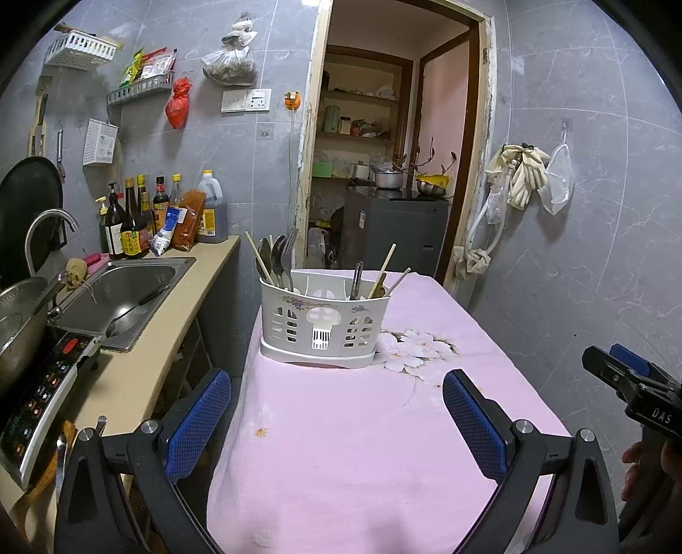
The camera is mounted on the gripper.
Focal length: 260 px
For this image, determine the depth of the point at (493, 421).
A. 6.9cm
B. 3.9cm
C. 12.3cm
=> A
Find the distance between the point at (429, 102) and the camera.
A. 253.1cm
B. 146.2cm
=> B
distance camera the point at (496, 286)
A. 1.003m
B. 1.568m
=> A
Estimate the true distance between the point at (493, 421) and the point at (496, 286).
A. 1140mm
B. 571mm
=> A
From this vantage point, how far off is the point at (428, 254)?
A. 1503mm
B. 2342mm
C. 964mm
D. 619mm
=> A
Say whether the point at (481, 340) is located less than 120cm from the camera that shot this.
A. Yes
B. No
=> A
